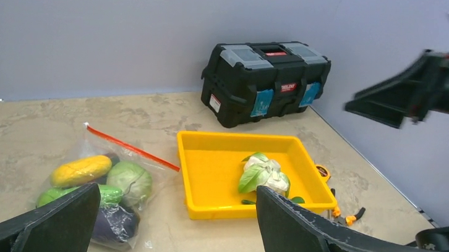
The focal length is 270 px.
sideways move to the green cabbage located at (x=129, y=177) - left: 11.8 cm
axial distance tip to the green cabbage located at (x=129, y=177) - 23.7 cm
